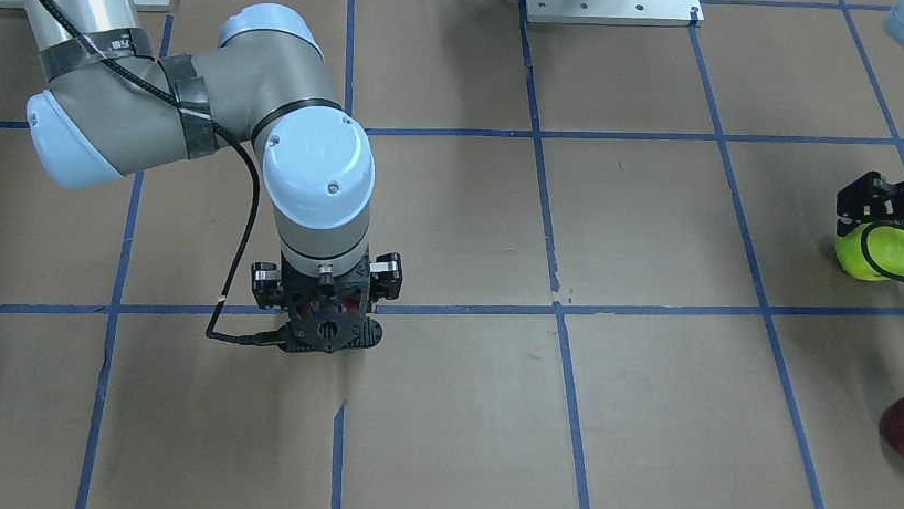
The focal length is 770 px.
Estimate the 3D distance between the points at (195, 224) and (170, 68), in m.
0.359
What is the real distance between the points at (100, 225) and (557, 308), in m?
0.533
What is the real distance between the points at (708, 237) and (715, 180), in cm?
8.2
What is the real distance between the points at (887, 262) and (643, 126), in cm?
31.3
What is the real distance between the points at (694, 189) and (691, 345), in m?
0.202
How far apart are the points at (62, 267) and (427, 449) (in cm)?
45.0
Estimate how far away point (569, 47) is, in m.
1.052
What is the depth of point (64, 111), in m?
0.548
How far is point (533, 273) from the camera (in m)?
0.886
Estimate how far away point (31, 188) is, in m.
0.908
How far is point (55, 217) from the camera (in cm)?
89.7
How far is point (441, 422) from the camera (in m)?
0.798
